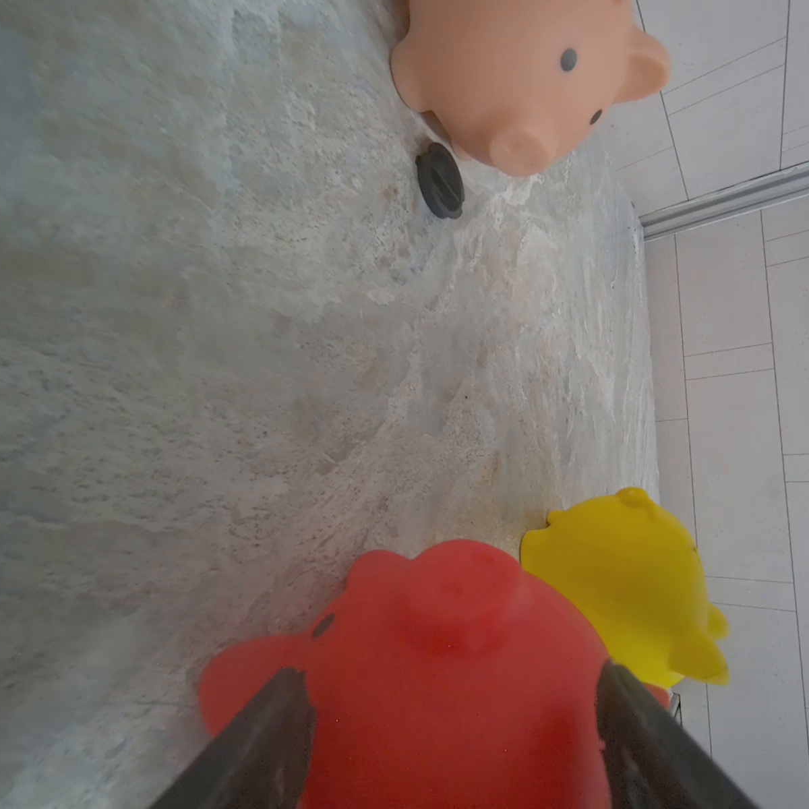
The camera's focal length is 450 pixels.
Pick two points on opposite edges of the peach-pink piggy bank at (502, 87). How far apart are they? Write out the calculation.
True span ≈ 12.6 cm
Endpoints: (396, 87), (661, 87)
Apparent span = 661 - 396 = 265 px
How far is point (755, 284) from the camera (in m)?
0.700
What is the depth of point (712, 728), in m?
0.687
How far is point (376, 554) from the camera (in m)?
0.171
